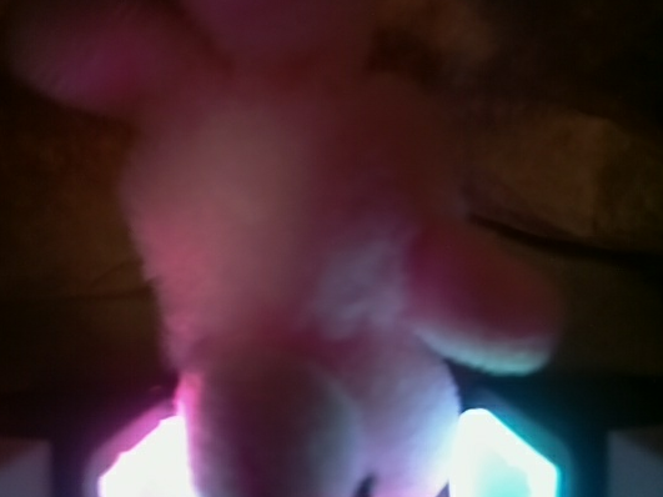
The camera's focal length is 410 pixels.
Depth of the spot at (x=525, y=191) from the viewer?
Seen from the camera, the spot at (x=525, y=191) lies at a depth of 6.5 centimetres.
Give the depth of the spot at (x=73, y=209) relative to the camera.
The range from the camera to the spot at (x=73, y=209) is 6.4 centimetres.
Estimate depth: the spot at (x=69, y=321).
From where the picture was taken, the spot at (x=69, y=321) is about 7.0 centimetres away.
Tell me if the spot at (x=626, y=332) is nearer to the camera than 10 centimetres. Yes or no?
Yes
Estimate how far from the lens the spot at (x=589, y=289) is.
Relative to the camera, the spot at (x=589, y=289) sits at a depth of 7.3 centimetres.
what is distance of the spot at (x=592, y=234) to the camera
The camera's distance to the spot at (x=592, y=234) comes out to 6.6 centimetres.
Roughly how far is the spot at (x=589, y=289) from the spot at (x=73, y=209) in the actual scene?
A string stretched from the spot at (x=589, y=289) to the spot at (x=73, y=209) would measure 8.9 centimetres.
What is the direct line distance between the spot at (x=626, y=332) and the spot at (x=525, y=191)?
As the crow flies, the spot at (x=626, y=332) to the spot at (x=525, y=191) is 3.5 centimetres.
